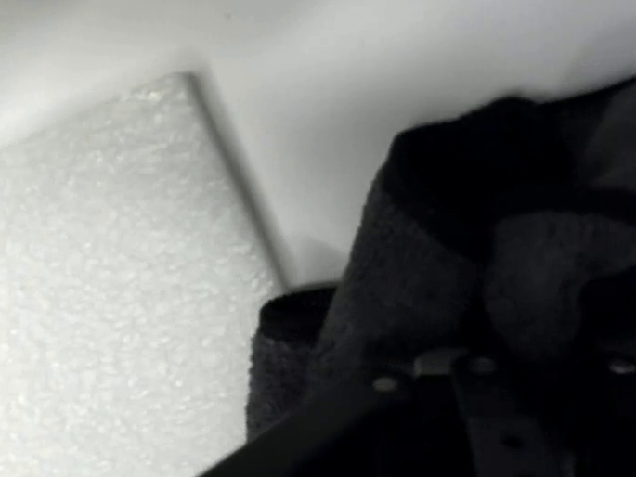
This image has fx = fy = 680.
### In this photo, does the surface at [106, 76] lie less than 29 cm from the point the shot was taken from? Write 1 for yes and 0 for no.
1

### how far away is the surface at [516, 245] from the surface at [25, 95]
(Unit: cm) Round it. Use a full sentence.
As the crow flies, the surface at [25, 95] to the surface at [516, 245] is 13 cm.

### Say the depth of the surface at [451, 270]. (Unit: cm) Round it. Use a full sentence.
The camera is separated from the surface at [451, 270] by 14 cm.

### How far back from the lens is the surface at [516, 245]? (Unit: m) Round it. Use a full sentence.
The surface at [516, 245] is at a depth of 0.14 m.

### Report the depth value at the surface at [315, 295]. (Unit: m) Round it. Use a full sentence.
The camera is separated from the surface at [315, 295] by 0.18 m.

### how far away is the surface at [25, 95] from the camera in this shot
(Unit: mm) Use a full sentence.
The estimated depth of the surface at [25, 95] from the camera is 187 mm.

